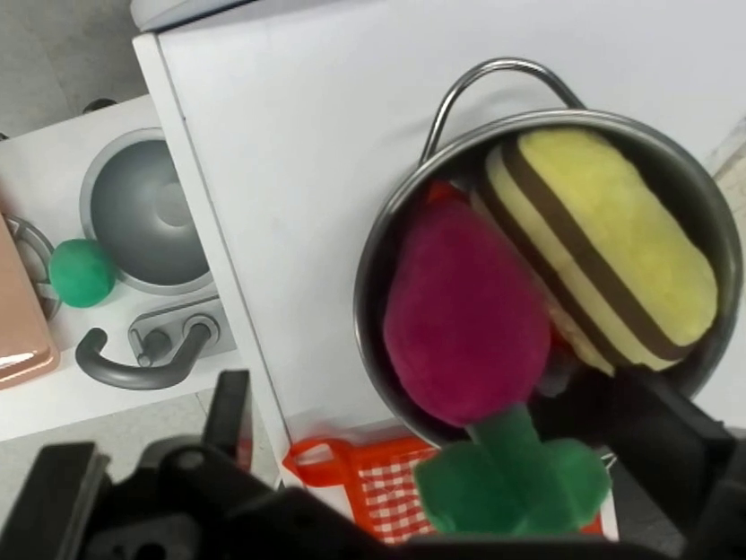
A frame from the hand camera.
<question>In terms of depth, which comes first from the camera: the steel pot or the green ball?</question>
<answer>The steel pot.</answer>
